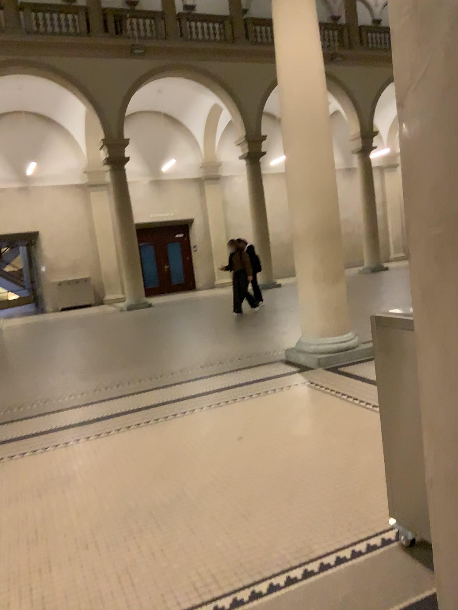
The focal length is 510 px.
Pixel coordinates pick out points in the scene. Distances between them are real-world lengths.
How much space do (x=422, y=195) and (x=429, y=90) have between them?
24 centimetres

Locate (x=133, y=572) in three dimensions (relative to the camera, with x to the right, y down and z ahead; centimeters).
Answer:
(-41, 120, 222)

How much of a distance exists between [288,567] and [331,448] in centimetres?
127

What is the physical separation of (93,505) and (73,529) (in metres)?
0.25

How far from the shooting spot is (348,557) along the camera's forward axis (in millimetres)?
2133

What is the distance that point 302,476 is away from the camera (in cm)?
295

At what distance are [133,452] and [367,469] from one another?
1633mm

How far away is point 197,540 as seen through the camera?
2404 mm

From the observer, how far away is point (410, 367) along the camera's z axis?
57.8 inches

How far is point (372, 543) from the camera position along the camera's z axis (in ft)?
7.23

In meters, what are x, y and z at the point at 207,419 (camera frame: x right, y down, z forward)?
(-0.17, 1.00, 4.17)

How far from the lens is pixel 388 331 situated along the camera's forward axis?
183cm

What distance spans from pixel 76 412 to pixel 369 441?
2.68m

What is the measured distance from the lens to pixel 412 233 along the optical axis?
52.6 inches

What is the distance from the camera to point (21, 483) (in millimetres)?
3307

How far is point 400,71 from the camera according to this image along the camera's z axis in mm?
1292

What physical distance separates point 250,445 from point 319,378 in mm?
1613

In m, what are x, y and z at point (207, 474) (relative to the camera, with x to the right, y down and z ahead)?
(-0.13, 1.09, 3.13)
